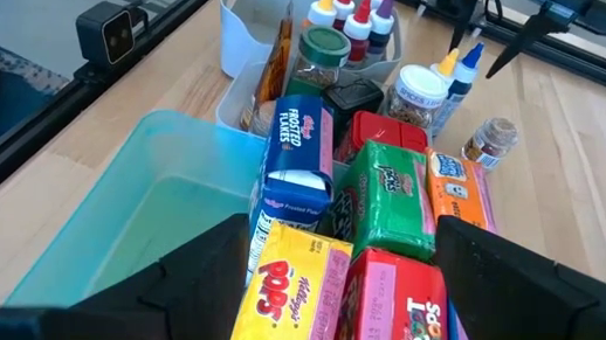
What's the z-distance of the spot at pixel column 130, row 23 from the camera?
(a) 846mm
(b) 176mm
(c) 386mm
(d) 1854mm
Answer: c
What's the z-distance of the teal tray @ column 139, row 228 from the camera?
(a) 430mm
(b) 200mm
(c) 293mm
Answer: c
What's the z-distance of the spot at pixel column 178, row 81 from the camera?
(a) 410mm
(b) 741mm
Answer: a
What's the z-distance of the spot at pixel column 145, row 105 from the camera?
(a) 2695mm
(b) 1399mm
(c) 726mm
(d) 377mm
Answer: d
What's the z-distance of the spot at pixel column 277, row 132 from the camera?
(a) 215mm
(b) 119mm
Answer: a
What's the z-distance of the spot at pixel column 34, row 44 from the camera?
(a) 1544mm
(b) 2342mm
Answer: a
